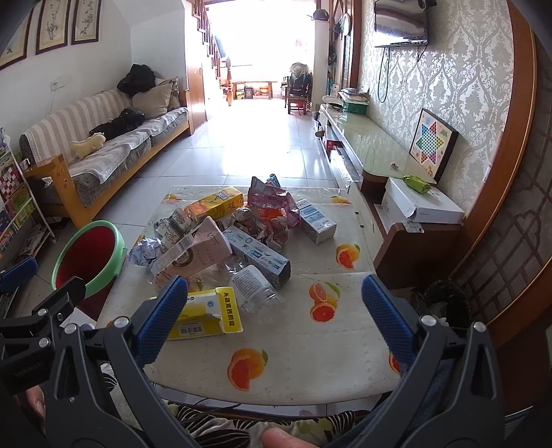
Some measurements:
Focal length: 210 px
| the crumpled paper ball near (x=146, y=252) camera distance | 345 mm |
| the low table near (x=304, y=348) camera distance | 272 mm |
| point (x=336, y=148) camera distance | 1355 mm |
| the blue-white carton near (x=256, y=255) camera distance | 353 mm |
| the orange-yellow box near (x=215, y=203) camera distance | 484 mm |
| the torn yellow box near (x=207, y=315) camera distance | 264 mm |
